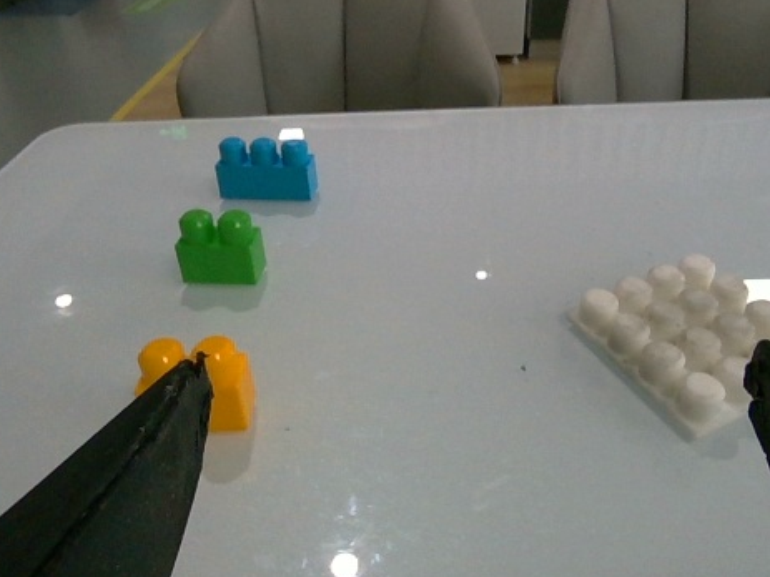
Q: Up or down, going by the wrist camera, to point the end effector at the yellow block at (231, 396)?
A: down
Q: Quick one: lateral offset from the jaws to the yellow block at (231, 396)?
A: left by 4.4 inches
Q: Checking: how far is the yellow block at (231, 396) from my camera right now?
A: roughly 15.8 inches
